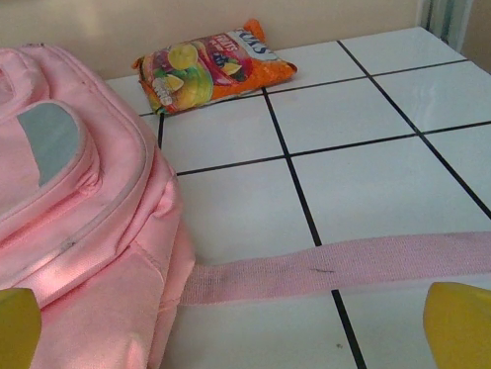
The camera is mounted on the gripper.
1. Nudging the pink strap at column 348, row 261 so it sits nearer the image's vertical centre line means moving it which way, left or right?
A. left B. right
A
2. If the pink strap at column 348, row 261 were shoved to the left across the picture, would it head toward the edge or the middle?
A. the middle B. the edge
A
